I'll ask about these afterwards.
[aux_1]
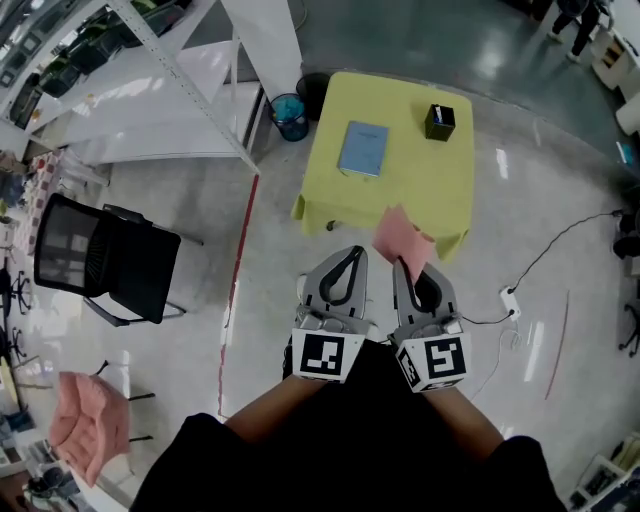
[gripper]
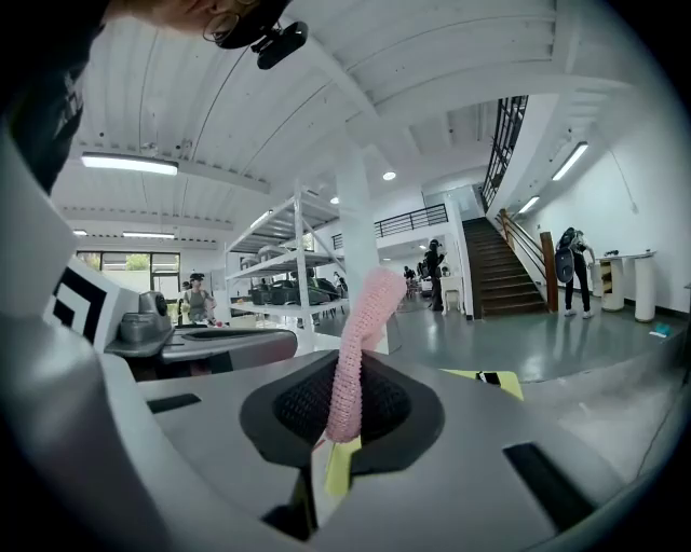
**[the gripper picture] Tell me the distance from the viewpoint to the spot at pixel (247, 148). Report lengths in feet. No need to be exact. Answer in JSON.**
{"answer_ft": 5}

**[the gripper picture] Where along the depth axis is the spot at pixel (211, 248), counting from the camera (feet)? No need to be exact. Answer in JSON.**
{"answer_ft": 14}

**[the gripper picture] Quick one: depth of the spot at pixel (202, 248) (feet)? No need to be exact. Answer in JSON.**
{"answer_ft": 14}

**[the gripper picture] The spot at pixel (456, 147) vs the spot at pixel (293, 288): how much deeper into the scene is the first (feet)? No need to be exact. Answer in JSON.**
{"answer_ft": 11}

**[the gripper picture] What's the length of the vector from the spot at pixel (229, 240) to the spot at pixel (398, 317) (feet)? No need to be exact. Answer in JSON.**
{"answer_ft": 17}

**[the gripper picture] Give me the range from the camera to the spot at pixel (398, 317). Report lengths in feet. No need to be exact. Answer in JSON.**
{"answer_ft": 11}

